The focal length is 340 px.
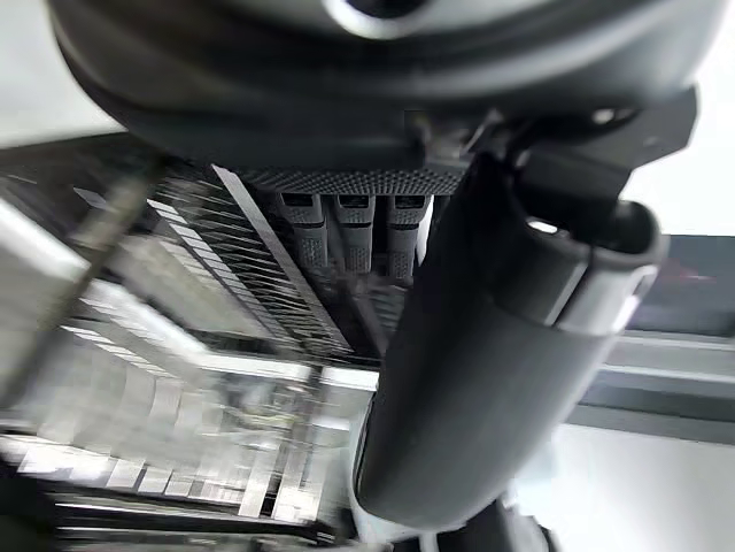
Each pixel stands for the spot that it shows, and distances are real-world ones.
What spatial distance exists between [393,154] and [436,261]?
18 millimetres

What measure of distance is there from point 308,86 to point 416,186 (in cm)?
4.1

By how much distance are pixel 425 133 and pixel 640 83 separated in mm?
26

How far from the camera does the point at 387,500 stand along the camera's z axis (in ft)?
0.279

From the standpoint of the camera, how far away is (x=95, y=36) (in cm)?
4.1

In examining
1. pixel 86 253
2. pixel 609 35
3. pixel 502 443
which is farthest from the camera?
pixel 86 253

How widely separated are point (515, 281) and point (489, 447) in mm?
34

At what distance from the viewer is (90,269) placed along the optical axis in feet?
1.017

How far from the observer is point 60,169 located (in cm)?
40.5

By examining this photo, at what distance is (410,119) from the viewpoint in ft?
0.148

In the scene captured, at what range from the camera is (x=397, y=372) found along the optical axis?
0.230 ft

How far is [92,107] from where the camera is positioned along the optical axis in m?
0.318

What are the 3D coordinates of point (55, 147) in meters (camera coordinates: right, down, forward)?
(-0.364, -0.160, 0.373)

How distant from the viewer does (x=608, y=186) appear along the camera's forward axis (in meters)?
0.048

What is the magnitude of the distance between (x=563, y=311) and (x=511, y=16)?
0.034 meters

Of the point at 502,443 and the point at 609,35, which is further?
the point at 502,443

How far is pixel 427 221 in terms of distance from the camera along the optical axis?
4.89 inches

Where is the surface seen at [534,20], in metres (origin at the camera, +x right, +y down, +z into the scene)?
(0.016, -0.028, 0.036)

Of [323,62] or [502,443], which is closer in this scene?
[323,62]

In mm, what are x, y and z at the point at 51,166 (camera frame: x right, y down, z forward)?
(-400, -152, 404)

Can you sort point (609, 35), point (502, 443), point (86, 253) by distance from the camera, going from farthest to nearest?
point (86, 253) > point (502, 443) > point (609, 35)

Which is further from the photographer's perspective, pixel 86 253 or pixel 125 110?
pixel 86 253
